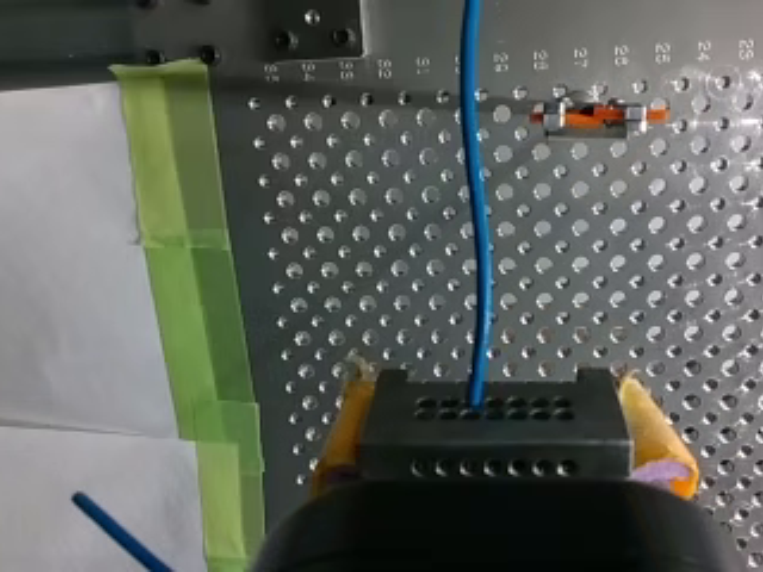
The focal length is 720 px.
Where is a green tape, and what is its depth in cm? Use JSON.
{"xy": [165, 91], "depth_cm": 38.2}
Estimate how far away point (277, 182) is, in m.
0.390
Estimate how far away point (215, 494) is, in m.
0.447
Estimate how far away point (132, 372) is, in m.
0.430
